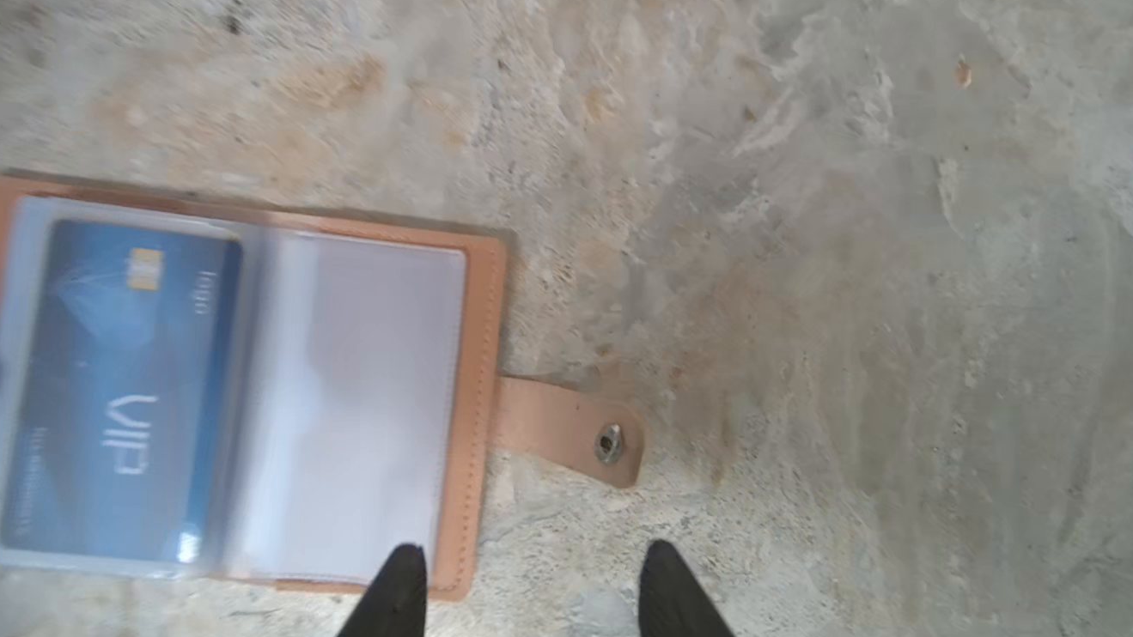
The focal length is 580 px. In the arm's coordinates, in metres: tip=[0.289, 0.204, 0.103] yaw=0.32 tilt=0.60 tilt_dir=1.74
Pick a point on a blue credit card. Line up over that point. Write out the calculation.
Blue credit card: at (108, 488)
Where the gripper would land: (487, 452)
Error right in the image ≈ -0.107 m
Error up in the image ≈ -0.004 m
Image right, in the arm's axes = (cos(yaw), sin(yaw)) = (cos(0.32), sin(0.32)) = (0.949, 0.315)
Image up, in the arm's axes = (-sin(yaw), cos(yaw)) = (-0.315, 0.949)
Move = error right × image right + error up × image up = -0.107 × (0.949, 0.315) + (-0.004) × (-0.315, 0.949) = (-0.100, -0.038) m
Goal = tip + move = (0.289, 0.204) + (-0.100, -0.038) = (0.189, 0.166) m
Length of the move = √((-0.100)² + (-0.038)²) = 0.107 m
Lined up already (within 0.02 m)? 0.107 ≥ 0.02, so no
